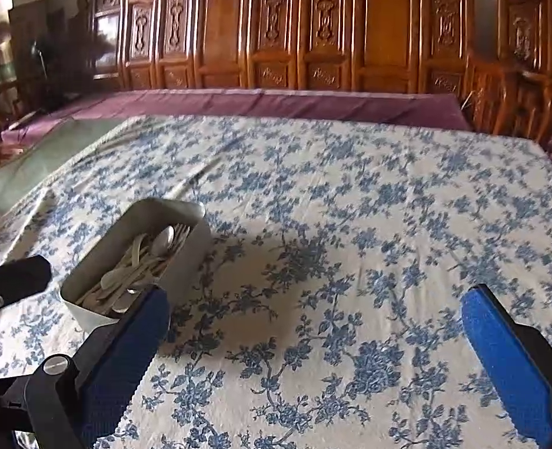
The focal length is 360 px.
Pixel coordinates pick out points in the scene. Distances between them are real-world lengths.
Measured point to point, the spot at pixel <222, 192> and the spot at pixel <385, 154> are 0.32 metres apart.
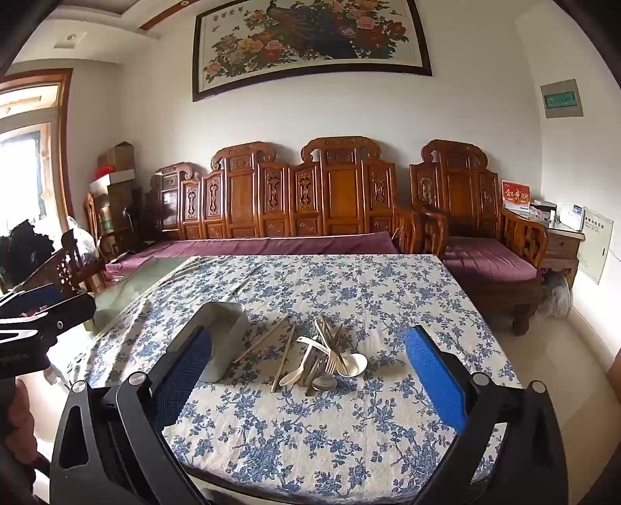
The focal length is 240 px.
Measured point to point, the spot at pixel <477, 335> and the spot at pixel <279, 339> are 0.46 metres apart.
